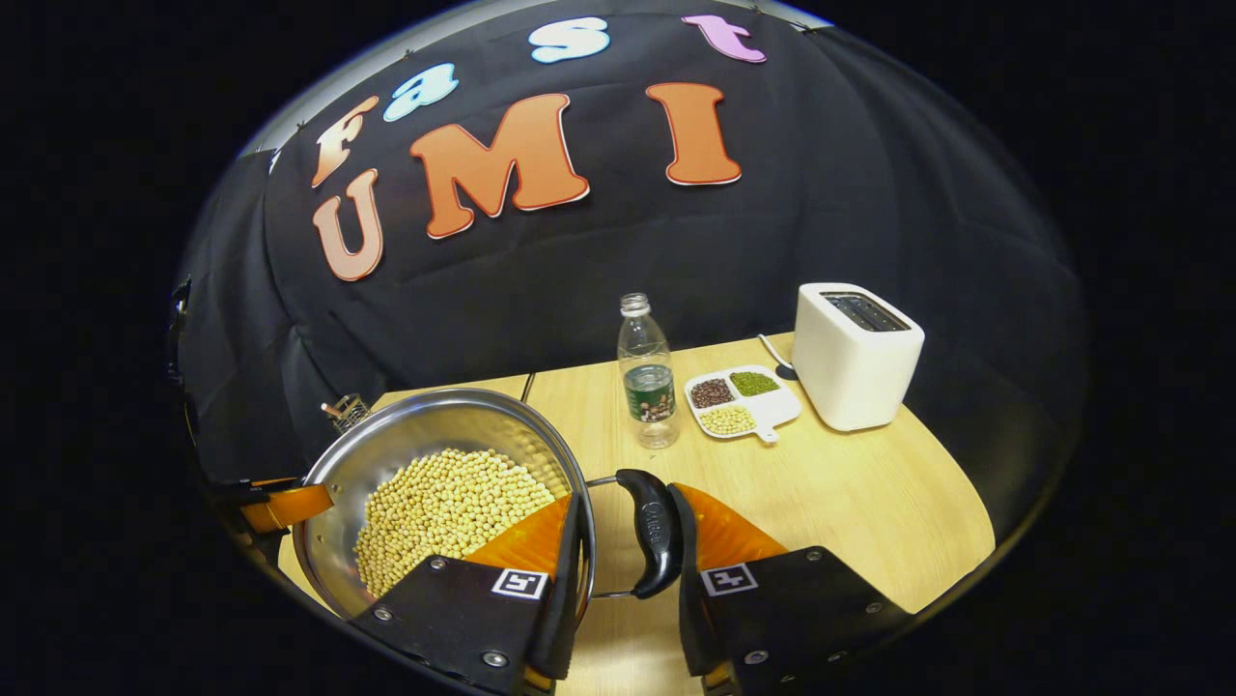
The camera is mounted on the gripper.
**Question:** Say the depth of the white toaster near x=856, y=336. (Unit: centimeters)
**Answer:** 28.3 cm

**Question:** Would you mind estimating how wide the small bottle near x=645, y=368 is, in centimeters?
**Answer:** 6.2 cm

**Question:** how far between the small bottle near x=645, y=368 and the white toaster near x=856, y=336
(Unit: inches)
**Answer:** 10.3 in

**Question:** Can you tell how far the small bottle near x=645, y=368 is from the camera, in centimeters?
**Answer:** 36.0 cm

